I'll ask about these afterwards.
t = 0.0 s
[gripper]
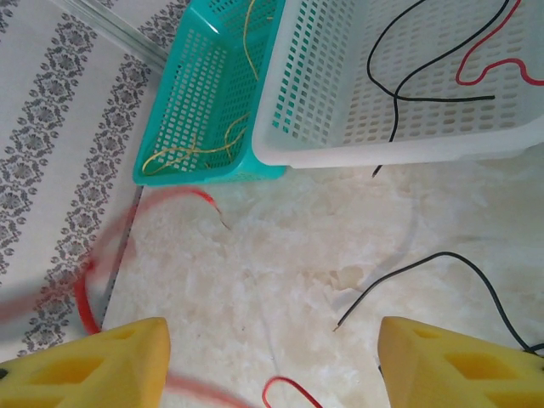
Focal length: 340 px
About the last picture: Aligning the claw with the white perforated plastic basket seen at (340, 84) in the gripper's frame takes 8.6 centimeters to the right and 3.0 centimeters up.
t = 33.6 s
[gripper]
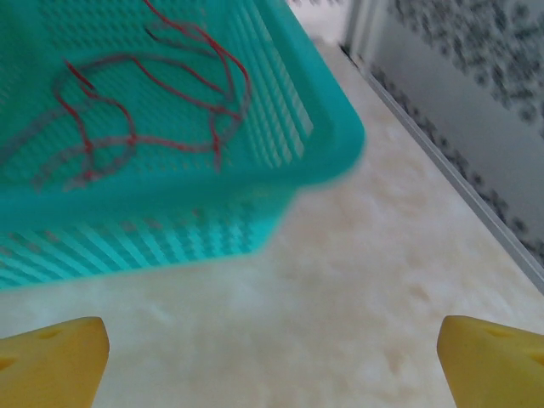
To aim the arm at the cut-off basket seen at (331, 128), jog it 2.6 centimeters to the right and 4.0 centimeters up.
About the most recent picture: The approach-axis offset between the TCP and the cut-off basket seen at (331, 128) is 7.8 centimeters.
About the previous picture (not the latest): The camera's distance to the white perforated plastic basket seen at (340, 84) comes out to 41.6 centimeters.
